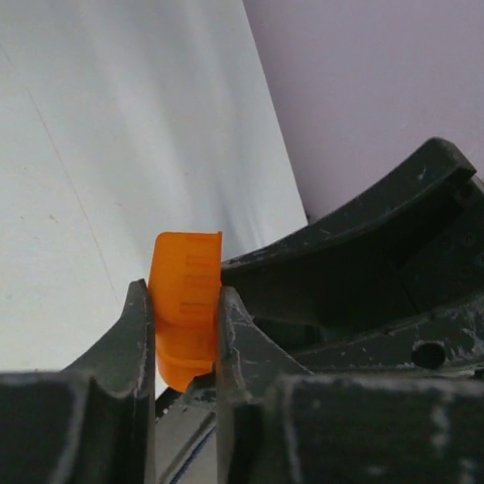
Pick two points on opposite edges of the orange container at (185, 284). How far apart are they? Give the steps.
Real size ≈ 5.5 cm
Edges: (181, 391), (185, 233)
Size in the image = sqrt((185 - 181)^2 + (391 - 233)^2) = 158 px
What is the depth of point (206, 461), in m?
0.425
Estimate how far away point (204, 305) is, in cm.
13.1
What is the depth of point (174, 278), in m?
0.136
